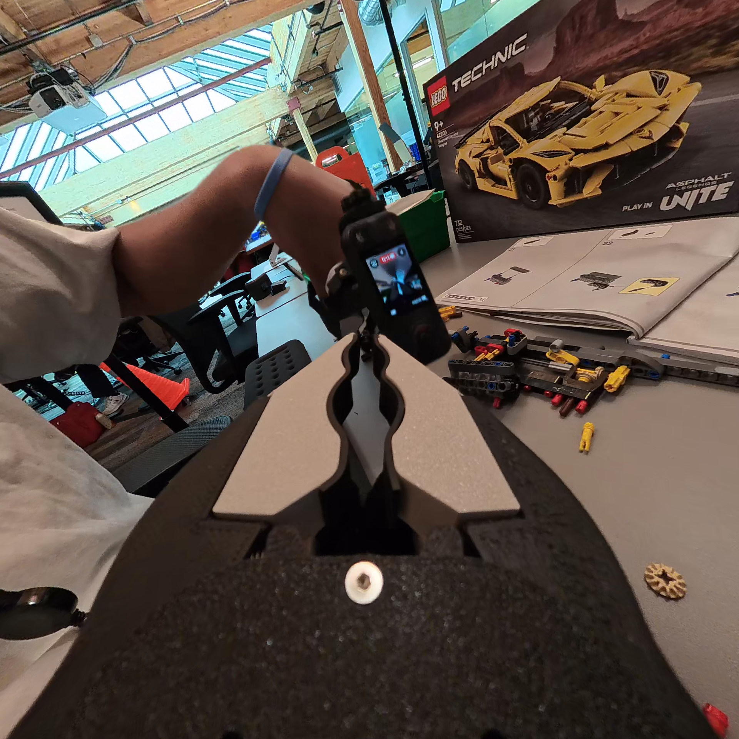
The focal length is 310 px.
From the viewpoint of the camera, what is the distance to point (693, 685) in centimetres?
10.9

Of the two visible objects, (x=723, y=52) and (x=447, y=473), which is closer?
(x=447, y=473)

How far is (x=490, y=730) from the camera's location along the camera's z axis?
37 mm

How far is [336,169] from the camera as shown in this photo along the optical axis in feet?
4.441

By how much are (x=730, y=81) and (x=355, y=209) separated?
0.386 meters

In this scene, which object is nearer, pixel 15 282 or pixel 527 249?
pixel 15 282

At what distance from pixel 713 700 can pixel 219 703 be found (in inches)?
6.60

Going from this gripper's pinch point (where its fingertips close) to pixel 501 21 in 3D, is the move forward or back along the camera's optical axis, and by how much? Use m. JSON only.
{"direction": "forward", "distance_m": 3.803}

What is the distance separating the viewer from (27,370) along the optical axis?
28.9 cm

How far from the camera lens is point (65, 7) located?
318.4 centimetres

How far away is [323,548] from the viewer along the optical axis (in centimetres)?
18.7

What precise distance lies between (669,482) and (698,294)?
0.608 feet

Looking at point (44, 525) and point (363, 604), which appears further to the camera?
point (44, 525)

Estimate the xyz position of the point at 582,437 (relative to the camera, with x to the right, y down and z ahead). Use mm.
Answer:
(134, 43, 194)

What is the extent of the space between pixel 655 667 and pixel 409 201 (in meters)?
0.650

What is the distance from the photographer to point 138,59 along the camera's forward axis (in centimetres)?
365.8

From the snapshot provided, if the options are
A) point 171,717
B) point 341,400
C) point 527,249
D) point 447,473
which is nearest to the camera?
point 171,717

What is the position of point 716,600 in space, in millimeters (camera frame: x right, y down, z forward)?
(138, 92, 123)

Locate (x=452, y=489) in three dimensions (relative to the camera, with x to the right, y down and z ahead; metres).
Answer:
(0.018, 0.026, 0.068)

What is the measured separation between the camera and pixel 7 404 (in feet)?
0.769

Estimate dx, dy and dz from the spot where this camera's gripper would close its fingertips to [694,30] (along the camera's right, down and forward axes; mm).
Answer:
(300, -298, 134)

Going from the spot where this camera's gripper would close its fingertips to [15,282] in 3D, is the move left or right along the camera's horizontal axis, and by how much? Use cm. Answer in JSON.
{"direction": "left", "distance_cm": 28.2}

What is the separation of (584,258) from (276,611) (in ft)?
1.469

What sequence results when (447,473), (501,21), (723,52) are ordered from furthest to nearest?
(501,21) > (723,52) > (447,473)

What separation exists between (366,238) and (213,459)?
0.178 m

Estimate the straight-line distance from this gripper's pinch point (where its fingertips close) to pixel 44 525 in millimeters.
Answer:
234

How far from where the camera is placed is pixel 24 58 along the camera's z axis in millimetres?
3298
